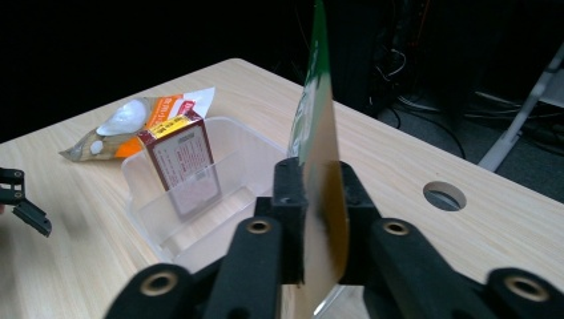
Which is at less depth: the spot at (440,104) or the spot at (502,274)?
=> the spot at (502,274)
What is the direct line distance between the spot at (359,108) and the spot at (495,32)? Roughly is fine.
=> 64 centimetres
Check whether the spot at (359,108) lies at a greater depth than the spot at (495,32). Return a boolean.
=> true
